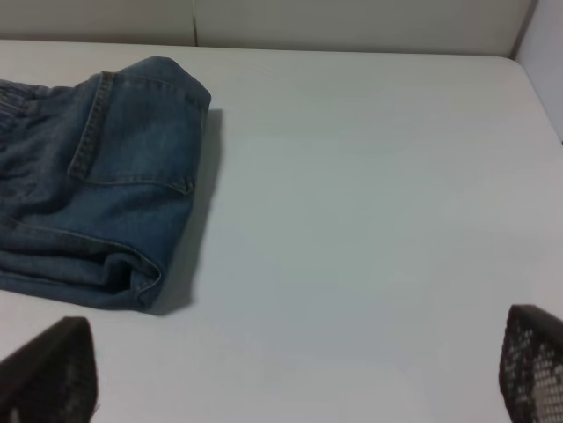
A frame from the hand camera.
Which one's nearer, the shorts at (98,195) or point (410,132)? I'd say the shorts at (98,195).
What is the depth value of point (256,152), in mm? Depth: 551 millimetres.
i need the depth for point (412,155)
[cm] About 56.1 centimetres from the camera.
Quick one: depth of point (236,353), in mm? Roughly 398 millimetres.
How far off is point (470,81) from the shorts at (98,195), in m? About 0.459 metres apart.
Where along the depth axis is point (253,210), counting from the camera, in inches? The depth is 19.5 inches.
